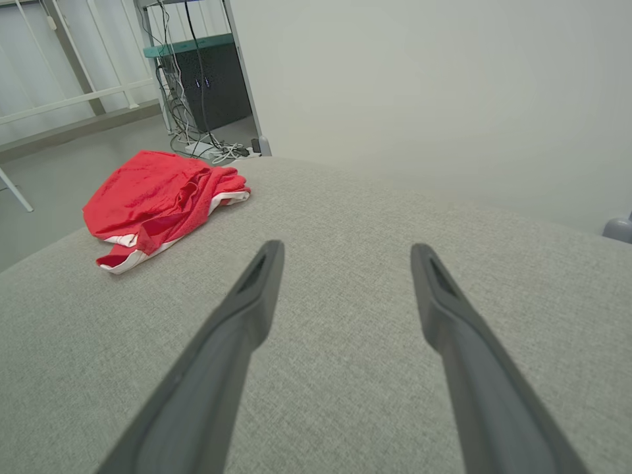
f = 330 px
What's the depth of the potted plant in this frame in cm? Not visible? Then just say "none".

none

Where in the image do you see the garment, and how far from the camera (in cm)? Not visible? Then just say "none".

column 158, row 198, 41.8 cm

